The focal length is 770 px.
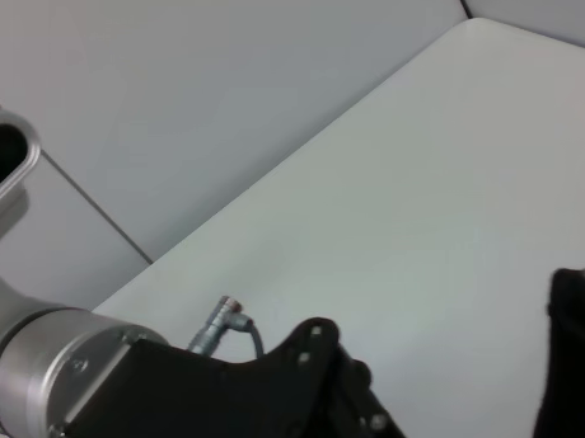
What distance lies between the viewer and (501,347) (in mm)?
462

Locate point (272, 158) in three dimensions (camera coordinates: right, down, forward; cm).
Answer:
(-2.0, -6.1, 76.9)

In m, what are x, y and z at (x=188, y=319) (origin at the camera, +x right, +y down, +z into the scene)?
(-0.088, 0.085, 0.655)

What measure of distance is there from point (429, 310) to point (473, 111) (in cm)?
21.5

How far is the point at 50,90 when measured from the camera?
67.2 cm

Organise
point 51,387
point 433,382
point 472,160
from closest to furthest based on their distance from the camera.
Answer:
point 51,387 < point 433,382 < point 472,160

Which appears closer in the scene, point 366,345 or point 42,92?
point 366,345

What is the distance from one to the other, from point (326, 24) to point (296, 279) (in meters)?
0.259

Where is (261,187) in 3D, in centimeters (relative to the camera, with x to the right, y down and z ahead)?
(-3.0, -3.1, 74.8)

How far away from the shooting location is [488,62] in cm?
69.2

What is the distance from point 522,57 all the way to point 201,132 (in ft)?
0.980

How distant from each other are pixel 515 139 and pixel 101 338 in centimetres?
41.6

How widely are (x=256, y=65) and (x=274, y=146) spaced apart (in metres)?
0.084

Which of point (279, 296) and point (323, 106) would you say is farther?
point (323, 106)

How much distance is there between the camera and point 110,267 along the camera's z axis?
764 mm

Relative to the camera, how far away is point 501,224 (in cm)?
53.7

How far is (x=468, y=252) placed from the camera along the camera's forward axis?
21.04 inches

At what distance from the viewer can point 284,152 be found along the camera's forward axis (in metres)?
0.772

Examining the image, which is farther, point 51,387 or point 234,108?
point 234,108

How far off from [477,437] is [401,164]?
0.282 meters

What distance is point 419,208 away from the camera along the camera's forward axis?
1.958 ft

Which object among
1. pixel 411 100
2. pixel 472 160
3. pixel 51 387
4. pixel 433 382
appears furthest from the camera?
pixel 411 100

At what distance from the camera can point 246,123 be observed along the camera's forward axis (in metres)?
0.744
